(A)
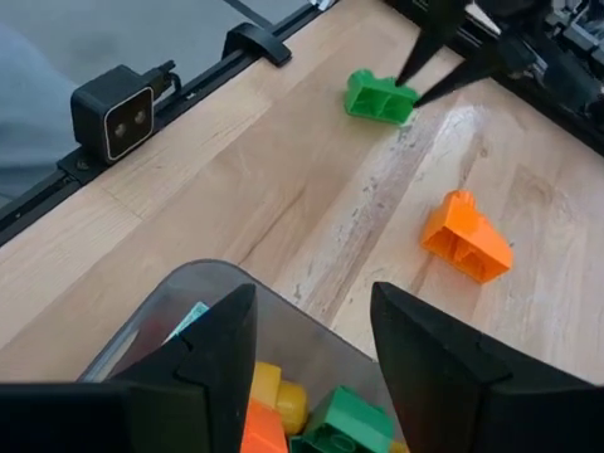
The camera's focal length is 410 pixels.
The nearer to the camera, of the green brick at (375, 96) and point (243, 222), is point (243, 222).
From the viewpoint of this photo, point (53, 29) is 53.6 inches away.
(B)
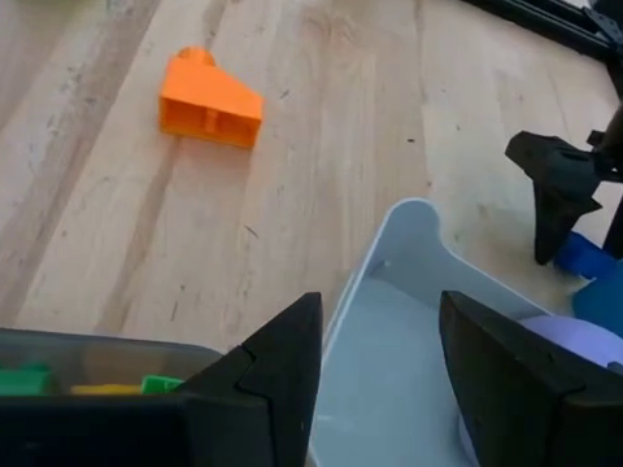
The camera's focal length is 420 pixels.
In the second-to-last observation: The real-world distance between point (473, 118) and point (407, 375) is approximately 17.9 inches.
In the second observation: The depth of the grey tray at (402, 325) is 10.6 inches.
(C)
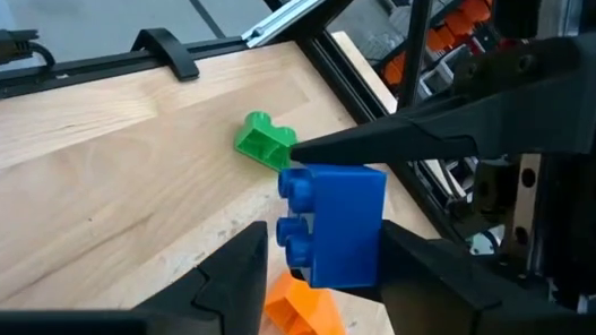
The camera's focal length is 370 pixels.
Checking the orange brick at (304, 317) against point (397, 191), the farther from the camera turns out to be point (397, 191).
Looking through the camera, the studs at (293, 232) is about 4.2 inches away.
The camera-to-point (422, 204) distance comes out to 21.0 inches.
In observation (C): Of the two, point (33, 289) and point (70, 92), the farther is point (70, 92).
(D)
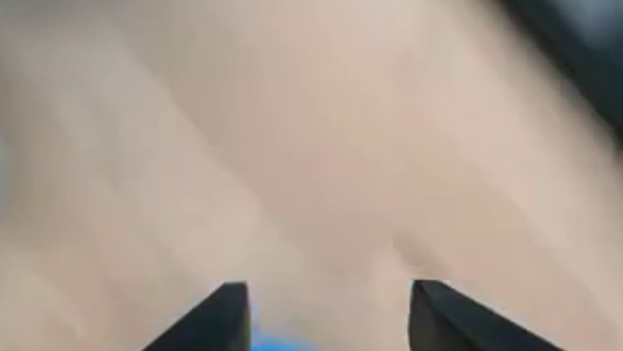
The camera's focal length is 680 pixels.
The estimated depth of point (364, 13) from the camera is 13.4 inches.
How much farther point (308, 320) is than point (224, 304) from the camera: 8.3 inches.
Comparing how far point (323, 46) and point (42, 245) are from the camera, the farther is point (323, 46).
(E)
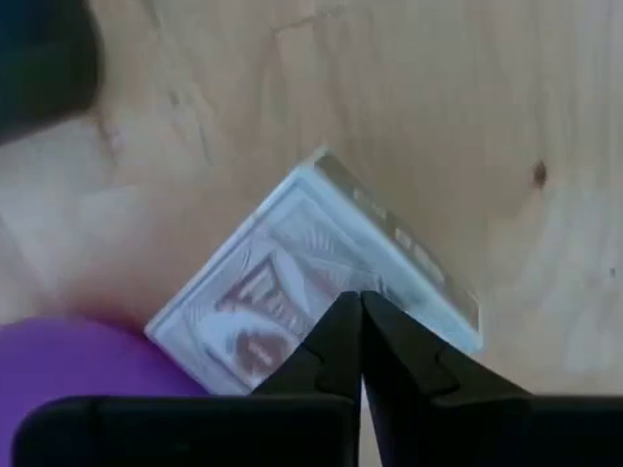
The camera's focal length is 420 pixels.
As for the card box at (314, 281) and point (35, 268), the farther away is point (35, 268).
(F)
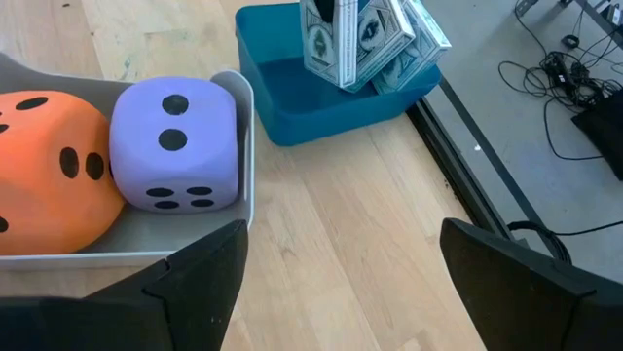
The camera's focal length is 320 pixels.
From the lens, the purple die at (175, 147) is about 7.9 inches away.
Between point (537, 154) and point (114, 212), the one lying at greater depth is point (537, 154).
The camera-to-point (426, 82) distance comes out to 13.2 inches.
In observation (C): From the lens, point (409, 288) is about 3.2 inches away.
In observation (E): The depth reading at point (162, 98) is 5.0 inches.
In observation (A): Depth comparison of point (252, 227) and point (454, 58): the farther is point (454, 58).
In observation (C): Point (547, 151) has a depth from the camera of 3.9 inches.
